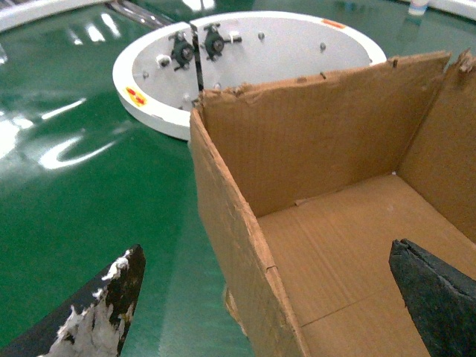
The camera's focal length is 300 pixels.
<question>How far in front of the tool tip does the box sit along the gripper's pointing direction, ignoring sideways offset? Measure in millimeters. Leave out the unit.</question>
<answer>282</answer>
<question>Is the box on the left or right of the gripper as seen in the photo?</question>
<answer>right</answer>
